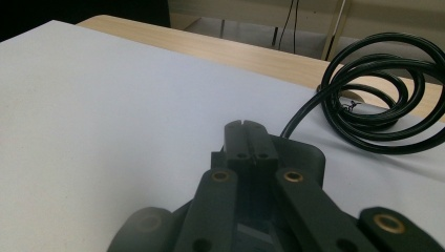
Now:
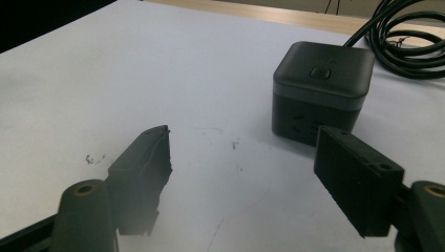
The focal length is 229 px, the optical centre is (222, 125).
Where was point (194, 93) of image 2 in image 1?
[120, 171]
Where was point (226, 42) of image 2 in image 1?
[167, 91]
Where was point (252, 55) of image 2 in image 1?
[195, 111]
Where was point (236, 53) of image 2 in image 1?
[177, 107]
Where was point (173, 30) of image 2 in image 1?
[108, 71]
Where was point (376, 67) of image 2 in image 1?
[329, 132]
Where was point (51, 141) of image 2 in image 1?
out of view
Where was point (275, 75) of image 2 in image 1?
[201, 193]
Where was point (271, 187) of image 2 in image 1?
out of view
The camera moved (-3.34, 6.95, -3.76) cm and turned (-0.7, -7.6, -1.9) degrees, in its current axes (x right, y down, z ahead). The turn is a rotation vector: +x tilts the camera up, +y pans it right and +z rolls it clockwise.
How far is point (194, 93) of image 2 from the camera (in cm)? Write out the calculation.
In image 1: (120, 171)
Lens distortion: small
Corrected for the turn = (120, 171) rotated by (0.7, 7.6, 1.9) degrees = (153, 163)
Shift in y = 163 - 93 = 70 px
Pixels from centre = 163 - 125 = 38 px
Depth = (focal length * move down - pixels from centre * move ahead) / shift = (229 * 6.95 - 38 * (-3.76)) / 70 = (1591.55 - (-142.88)) / 70 = 1734.43 / 70 = 24.8 cm
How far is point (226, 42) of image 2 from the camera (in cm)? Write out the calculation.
In image 1: (167, 91)
Lens distortion: small
Corrected for the turn = (167, 91) rotated by (0.7, 7.6, 1.9) degrees = (199, 88)
Shift in y = 88 - 42 = 46 px
Pixels from centre = 88 - 125 = -37 px
Depth = (focal length * move down - pixels from centre * move ahead) / shift = (229 * 6.95 - (-37) * (-3.76)) / 46 = (1591.55 - 139.12) / 46 = 1452.43 / 46 = 31.6 cm
